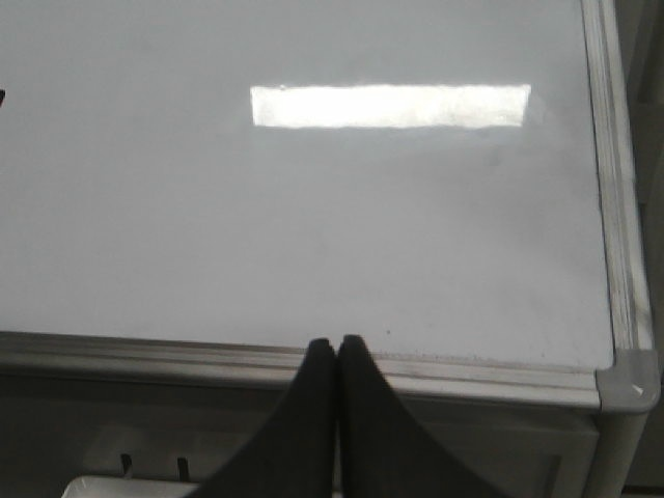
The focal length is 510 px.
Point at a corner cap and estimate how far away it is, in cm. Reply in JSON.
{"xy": [628, 386], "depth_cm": 25.6}
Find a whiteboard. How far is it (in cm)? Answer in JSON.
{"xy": [171, 215], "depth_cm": 29.5}
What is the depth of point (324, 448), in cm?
7.2
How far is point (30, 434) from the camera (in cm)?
34.8
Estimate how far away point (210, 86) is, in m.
0.316
